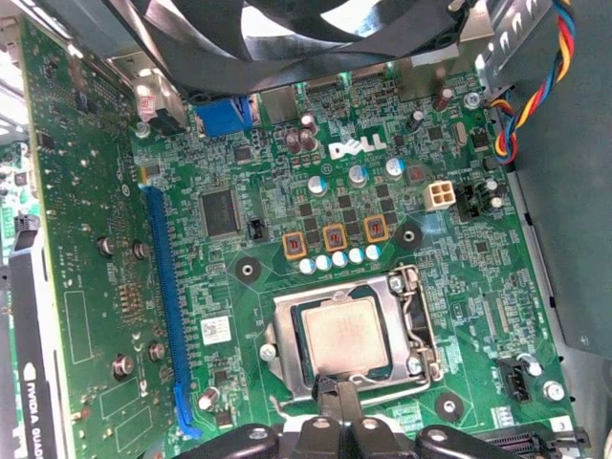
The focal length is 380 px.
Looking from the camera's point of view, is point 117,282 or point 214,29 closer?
point 214,29

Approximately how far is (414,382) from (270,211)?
99 millimetres

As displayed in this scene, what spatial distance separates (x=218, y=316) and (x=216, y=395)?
3.4 centimetres

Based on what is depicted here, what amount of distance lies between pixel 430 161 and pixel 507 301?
0.233 feet

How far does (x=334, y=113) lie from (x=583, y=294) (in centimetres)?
13.1

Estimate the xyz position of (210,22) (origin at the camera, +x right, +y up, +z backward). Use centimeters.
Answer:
(-2.7, 6.0, -10.6)

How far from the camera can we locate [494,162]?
16.9 cm

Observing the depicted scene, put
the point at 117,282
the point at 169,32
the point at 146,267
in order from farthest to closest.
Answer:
the point at 146,267
the point at 117,282
the point at 169,32

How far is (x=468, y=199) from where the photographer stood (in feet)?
0.54

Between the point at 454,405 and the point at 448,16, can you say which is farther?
the point at 454,405

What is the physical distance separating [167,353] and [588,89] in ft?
0.61

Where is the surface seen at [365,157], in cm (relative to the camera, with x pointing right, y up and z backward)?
(2.8, 3.6, -17.7)

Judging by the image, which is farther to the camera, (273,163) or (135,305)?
(273,163)

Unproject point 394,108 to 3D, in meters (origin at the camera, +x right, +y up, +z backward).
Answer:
(0.042, 0.060, -0.179)

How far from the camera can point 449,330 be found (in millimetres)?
165

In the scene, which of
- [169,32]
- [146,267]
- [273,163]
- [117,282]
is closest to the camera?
[169,32]

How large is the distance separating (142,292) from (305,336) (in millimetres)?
70

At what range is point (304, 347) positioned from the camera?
0.16 metres

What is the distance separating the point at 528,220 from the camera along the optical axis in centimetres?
17.6

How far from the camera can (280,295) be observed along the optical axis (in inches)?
6.76

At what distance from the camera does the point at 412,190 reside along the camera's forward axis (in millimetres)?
173

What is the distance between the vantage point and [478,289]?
0.545 ft

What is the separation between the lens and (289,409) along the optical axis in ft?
0.54
